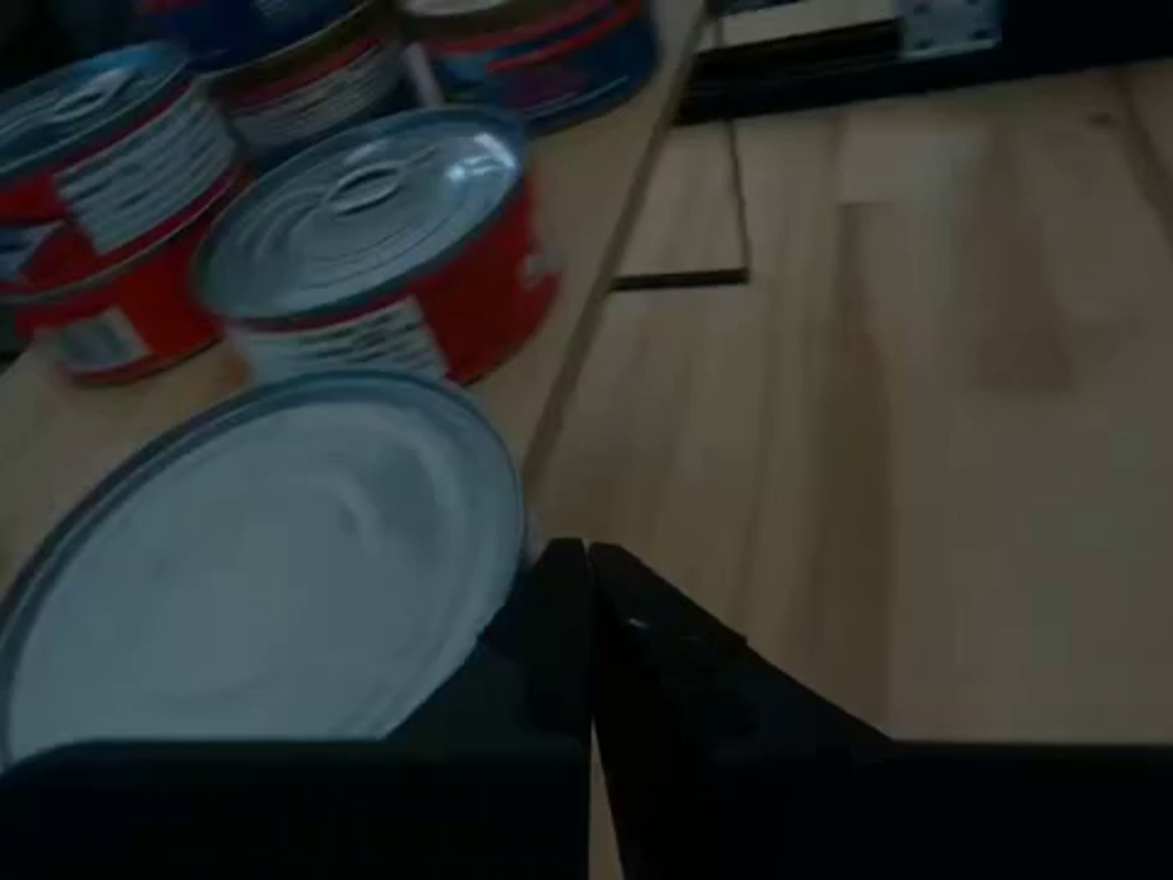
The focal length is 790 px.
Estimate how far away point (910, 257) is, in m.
0.378
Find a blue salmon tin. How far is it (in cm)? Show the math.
Location: (548, 59)
Edges: (431, 67), (656, 67)
Apparent span = 656 - 431 = 225 px
Actual span: about 7.3 cm
Distance from the camera = focal length * actual span / apparent span = 790 * 7.3 / 225 = 25.6 cm
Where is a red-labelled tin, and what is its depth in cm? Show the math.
Location: (372, 267)
Edges: (203, 303), (534, 224)
Apparent span = sqrt((534 - 203)^2 + (303 - 224)^2) = 340 px
Actual span: about 7.8 cm
Distance from the camera = focal length * actual span / apparent span = 790 * 7.8 / 340 = 18.1 cm
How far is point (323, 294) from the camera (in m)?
0.166
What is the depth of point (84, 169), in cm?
18.5
